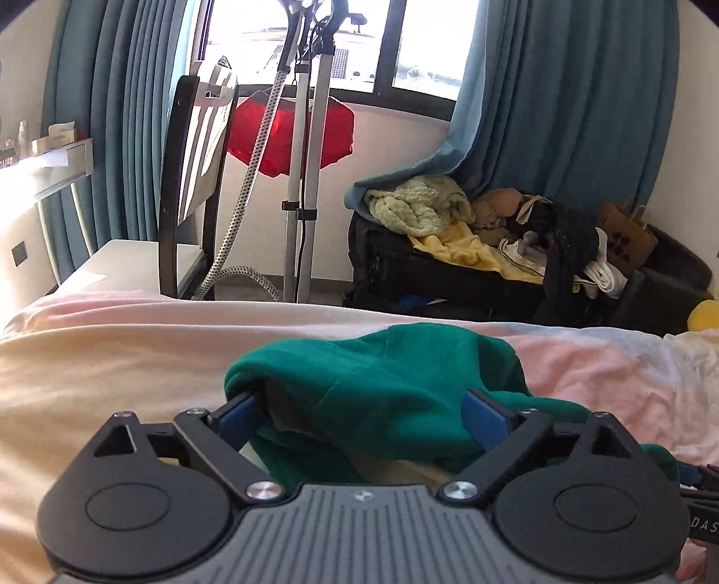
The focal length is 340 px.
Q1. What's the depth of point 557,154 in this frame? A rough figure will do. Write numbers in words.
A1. forty-six inches

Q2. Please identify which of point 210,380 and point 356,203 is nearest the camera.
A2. point 210,380

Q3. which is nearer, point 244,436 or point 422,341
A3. point 244,436

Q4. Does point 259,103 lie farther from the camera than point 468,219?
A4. no

